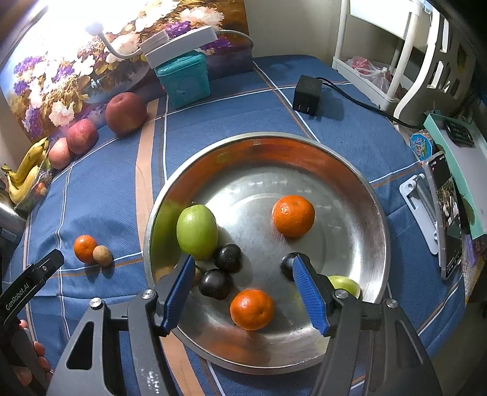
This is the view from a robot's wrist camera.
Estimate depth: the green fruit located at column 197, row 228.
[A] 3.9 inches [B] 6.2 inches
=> B
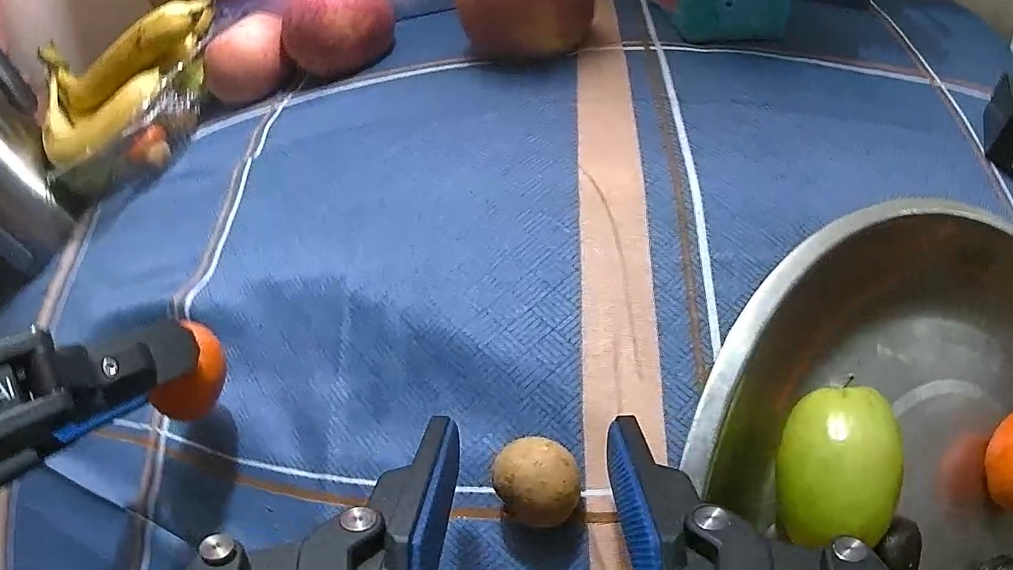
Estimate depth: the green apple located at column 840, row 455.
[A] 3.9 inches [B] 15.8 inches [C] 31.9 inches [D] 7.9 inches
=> A
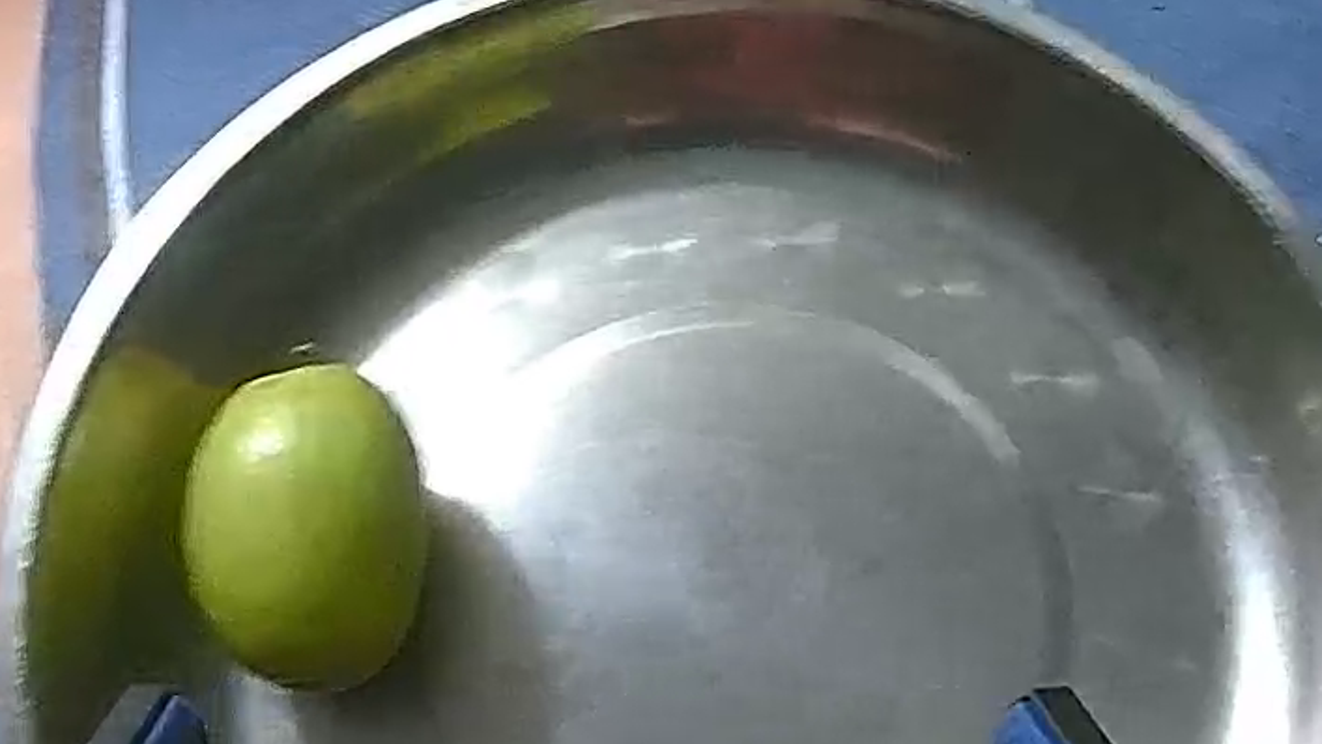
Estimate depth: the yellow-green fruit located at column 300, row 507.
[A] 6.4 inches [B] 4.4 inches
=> A
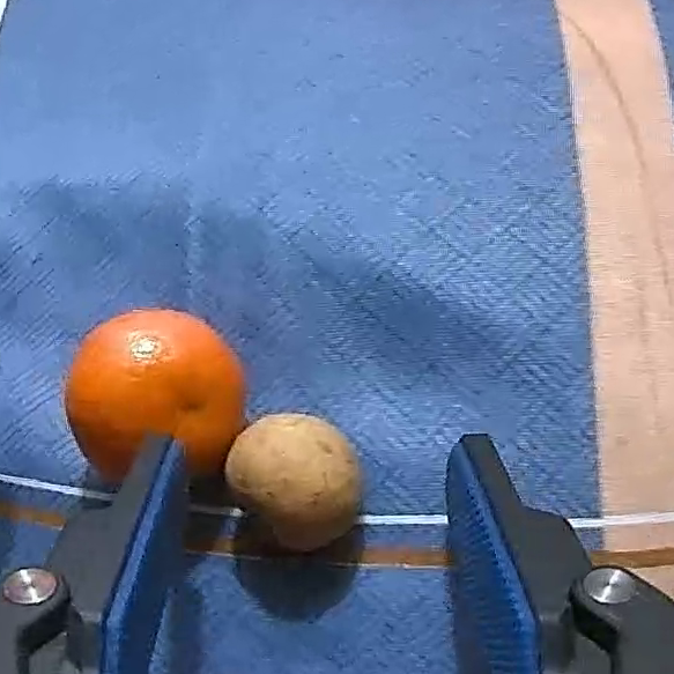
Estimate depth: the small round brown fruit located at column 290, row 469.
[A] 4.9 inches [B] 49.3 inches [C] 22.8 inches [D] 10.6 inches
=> A
